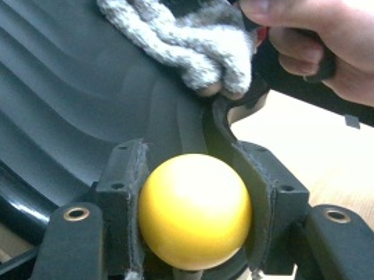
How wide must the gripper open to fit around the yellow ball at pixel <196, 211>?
Approx. 0.034 metres.
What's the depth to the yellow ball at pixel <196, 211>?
Approx. 0.080 metres.
